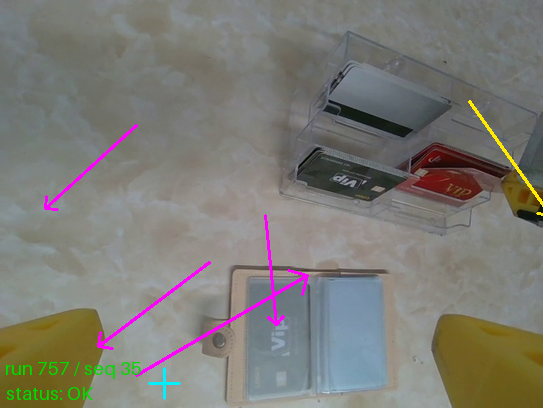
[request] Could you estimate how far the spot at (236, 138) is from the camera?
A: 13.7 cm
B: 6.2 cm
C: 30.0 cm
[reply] C: 30.0 cm
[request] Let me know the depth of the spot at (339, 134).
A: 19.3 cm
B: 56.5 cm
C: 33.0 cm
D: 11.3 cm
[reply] C: 33.0 cm
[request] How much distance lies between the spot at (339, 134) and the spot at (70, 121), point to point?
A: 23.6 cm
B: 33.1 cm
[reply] A: 23.6 cm
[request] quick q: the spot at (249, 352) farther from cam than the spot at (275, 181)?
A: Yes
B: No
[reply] B: No
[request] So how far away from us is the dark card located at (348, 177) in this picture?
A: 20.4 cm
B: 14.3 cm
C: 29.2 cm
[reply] C: 29.2 cm
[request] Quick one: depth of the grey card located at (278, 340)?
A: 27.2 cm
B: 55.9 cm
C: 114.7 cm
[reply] A: 27.2 cm
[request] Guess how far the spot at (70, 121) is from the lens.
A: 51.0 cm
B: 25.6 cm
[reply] B: 25.6 cm
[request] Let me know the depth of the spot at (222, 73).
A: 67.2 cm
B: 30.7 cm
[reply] B: 30.7 cm
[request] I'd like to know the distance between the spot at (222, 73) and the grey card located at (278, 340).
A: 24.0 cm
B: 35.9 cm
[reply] A: 24.0 cm
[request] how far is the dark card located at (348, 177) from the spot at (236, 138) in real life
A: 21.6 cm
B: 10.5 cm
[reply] B: 10.5 cm
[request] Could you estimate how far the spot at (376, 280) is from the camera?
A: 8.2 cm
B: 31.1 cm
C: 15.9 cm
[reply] B: 31.1 cm
